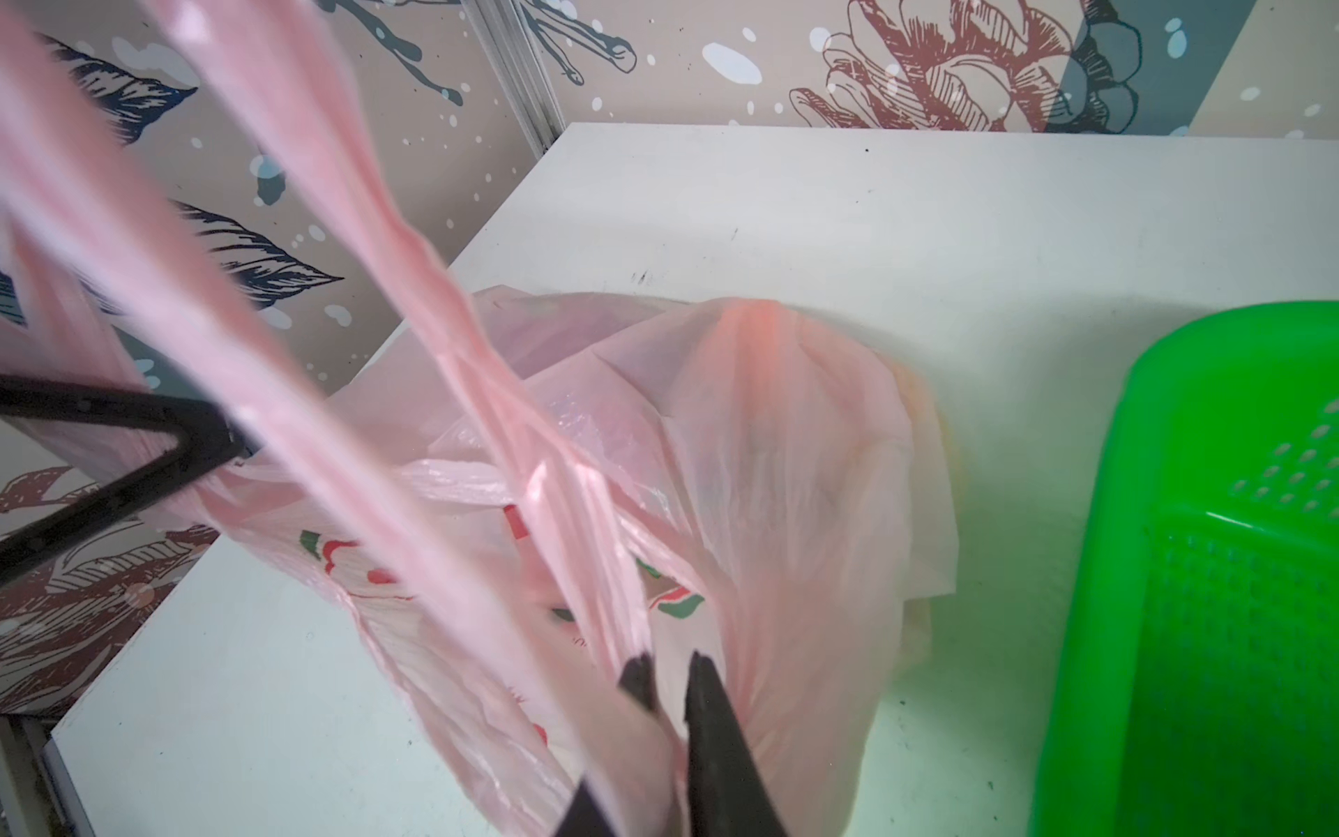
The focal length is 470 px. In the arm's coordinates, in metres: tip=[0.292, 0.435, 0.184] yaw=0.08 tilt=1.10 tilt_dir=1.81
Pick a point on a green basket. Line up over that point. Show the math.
Green basket: pixel (1192, 736)
Where the gripper would land: (762, 728)
Offset right in the image ~ 0.170 m
Offset up in the image ~ -0.006 m
Image right, in the arm's axes = (cos(yaw), sin(yaw)) = (cos(0.08), sin(0.08)) = (0.997, 0.080)
Image up, in the arm's axes = (-sin(yaw), cos(yaw)) = (-0.080, 0.997)
Move = offset right * image right + offset up * image up = 0.170 * (0.997, 0.080) + (-0.006) * (-0.080, 0.997) = (0.170, 0.008) m
Target = tip + move = (0.292, 0.435) + (0.170, 0.008) = (0.462, 0.443) m
Distance to move = sqrt(0.170**2 + 0.008**2) = 0.170 m
Lined up to begin with (within 0.02 m)? 0.170 >= 0.02, so no
